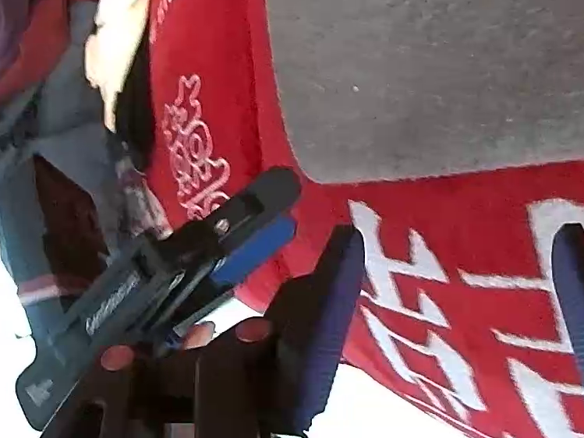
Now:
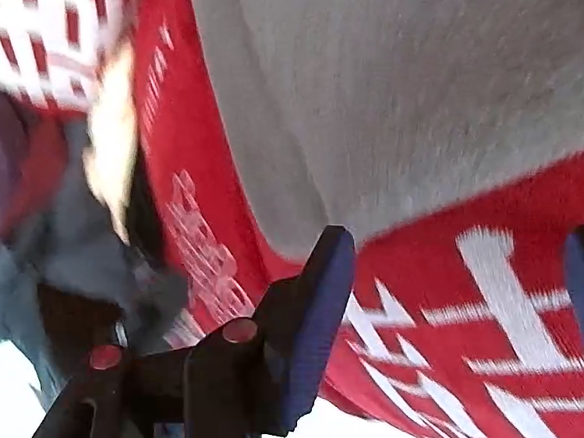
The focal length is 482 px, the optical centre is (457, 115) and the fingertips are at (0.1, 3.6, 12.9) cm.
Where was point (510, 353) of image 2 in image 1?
[551, 331]
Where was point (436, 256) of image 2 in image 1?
[501, 215]
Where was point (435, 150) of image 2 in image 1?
[569, 93]
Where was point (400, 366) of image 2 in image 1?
[410, 321]
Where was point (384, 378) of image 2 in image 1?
[385, 330]
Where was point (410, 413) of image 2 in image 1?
[402, 369]
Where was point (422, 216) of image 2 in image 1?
[502, 167]
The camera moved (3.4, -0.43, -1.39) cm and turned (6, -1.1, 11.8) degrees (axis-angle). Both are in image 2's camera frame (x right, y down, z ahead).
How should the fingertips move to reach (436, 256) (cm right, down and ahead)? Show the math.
In image 1: (501, 215)
Lens distortion: small
With the camera's turn undone = (501, 215) rotated by (-6, 1.1, -11.8) degrees = (537, 256)
Shift in x = 537 − 436 = 101 px
Pixels from centre = 537 − 457 = 80 px
Depth = (focal length × move right − pixels from centre × move ahead) ÷ shift = (482 × 3.4 − 80 × (-1.39)) ÷ 101 = (1638.8 − (-111.2)) ÷ 101 = 1750 ÷ 101 = 17.3 cm
Right of the camera = (x − centre x) × depth ÷ focal length = (436 − 457) × 17.3 ÷ 482 = -0.8 cm
Down from the camera = (y − centre y) × depth ÷ focal length = (256 − 115) × 17.3 ÷ 482 = 5.1 cm
From the fingertips = (right, down, depth) − fingertips = (-0.8, 5.1, 17.3) − (0.1, 3.6, 12.9) = (-0.9, 1.5, 4.4) cm
Between the fingers? no
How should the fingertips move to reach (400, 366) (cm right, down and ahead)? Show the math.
In image 1: (410, 321)
Lens distortion: too large to triangulate
Depth by eye ≈ 22.5 cm
Right of the camera ≈ -3.0 cm
Down from the camera ≈ 13.1 cm
From the fingertips = (right, down, depth) − fingertips = (-3.0, 13.1, 22.5) − (0.1, 3.6, 12.9) = (-3.1, 9.5, 9.6) cm
Between the fingers? no
